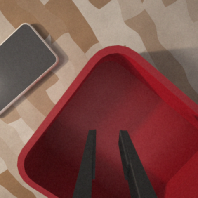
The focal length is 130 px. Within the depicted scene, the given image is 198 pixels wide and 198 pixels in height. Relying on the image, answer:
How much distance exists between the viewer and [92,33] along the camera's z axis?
0.191 meters

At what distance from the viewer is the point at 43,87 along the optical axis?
0.201 metres

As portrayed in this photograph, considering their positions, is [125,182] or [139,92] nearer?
[139,92]

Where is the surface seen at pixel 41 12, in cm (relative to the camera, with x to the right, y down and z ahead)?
(-8.2, -12.3, 18.4)

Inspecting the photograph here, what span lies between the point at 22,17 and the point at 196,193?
0.355 meters

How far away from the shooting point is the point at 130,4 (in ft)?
0.612

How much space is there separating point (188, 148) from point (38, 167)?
240 millimetres

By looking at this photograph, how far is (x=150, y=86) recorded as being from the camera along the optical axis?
184 mm

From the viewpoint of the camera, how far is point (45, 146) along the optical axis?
0.213 metres

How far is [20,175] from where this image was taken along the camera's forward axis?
0.498 ft

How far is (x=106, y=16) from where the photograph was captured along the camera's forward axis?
0.188m

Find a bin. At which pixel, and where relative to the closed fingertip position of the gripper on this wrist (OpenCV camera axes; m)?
[151, 122], offset (0.079, 0.004, 0.096)

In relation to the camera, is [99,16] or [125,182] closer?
[99,16]

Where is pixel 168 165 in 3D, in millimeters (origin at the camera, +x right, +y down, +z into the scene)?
(121, 115, 227)

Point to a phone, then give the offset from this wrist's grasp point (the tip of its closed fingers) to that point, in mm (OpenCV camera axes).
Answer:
(10, 71), offset (-137, -74, 70)

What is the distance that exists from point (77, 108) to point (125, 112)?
7.8 centimetres

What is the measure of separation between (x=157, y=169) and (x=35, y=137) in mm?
207

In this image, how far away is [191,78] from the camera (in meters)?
0.207
